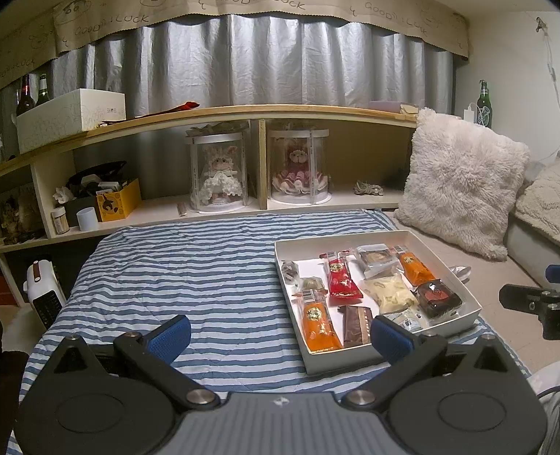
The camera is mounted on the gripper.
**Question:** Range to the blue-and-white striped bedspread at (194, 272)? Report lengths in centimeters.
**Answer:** 51.1

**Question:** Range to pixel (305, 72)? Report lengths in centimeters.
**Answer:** 92.8

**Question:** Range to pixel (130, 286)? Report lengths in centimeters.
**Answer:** 45.2

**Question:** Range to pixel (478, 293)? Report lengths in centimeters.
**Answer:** 47.5

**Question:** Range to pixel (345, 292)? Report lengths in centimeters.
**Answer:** 45.3

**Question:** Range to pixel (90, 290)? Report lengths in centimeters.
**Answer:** 42.4

